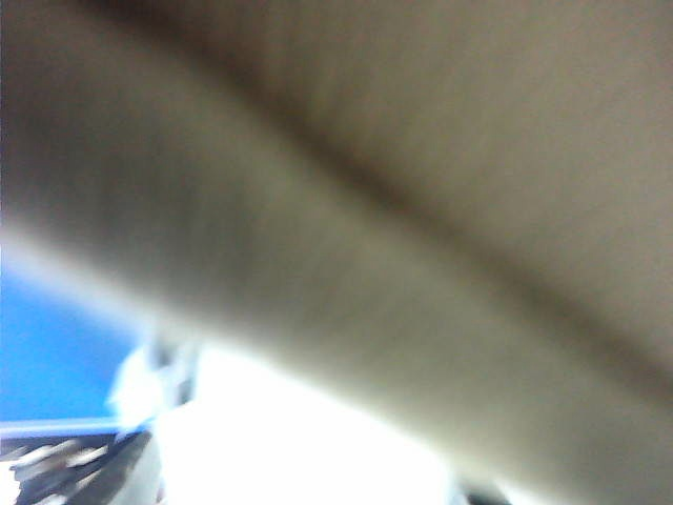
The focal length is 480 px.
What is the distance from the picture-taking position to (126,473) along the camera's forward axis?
83 millimetres

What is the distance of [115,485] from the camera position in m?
0.08
